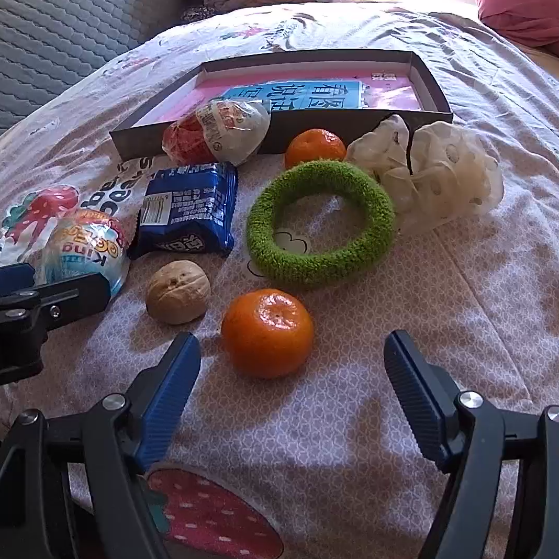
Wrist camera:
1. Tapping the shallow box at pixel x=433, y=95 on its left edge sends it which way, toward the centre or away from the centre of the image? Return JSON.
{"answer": "away from the centre"}
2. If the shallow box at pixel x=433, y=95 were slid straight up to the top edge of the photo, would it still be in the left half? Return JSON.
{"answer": "no"}
